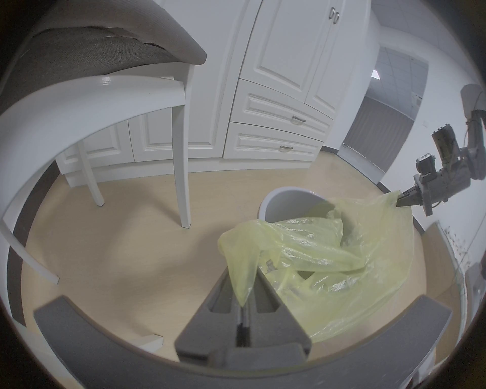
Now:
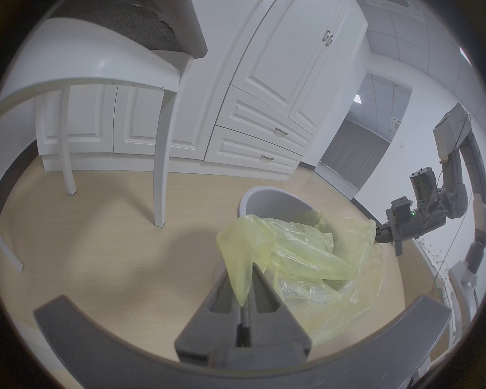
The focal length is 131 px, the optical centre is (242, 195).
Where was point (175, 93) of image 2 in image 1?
[183, 106]
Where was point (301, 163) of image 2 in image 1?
[323, 148]
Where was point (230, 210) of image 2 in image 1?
[253, 205]
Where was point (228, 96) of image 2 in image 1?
[239, 91]
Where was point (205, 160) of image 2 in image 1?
[224, 157]
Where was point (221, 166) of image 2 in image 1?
[240, 161]
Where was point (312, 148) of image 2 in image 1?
[333, 131]
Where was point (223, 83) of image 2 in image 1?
[232, 78]
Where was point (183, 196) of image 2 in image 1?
[206, 196]
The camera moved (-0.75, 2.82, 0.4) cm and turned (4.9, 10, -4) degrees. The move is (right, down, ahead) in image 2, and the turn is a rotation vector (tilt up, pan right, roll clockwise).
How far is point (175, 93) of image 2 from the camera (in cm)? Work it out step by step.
Match in image 1: (183, 106)
Lens distortion: too large to triangulate
Estimated depth: about 17.1 cm
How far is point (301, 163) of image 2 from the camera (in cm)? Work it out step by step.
Match in image 1: (323, 148)
Lens distortion: too large to triangulate
Estimated depth: about 212.3 cm
